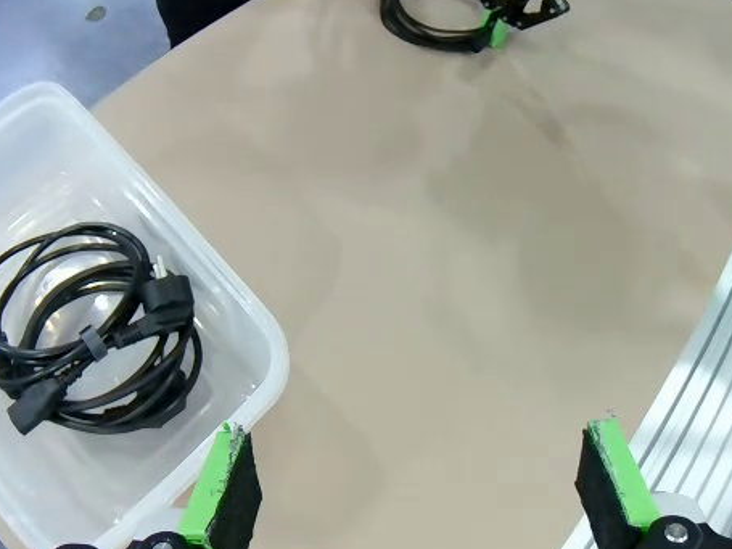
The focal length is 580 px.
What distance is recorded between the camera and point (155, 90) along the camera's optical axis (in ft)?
1.83

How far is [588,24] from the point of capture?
0.67 m

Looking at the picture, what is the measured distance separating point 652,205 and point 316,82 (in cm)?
37.2

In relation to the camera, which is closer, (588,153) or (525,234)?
(525,234)

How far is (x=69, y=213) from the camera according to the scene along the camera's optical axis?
0.48 m

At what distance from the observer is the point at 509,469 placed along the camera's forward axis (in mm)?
433

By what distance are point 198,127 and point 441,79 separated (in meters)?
0.26

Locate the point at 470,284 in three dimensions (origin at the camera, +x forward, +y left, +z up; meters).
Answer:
(0.498, -0.090, -0.008)

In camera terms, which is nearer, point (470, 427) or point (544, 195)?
point (470, 427)

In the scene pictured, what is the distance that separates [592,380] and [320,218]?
27.6 cm

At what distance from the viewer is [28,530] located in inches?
10.98

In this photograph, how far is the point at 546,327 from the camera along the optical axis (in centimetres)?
48.8

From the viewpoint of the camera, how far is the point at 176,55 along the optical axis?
1.904 ft

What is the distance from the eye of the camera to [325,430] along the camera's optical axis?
1.426 feet

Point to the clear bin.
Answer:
(18, 139)

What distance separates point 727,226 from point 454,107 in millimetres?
332

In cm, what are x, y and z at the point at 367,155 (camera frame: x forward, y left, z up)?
(54.4, -0.1, 11.2)
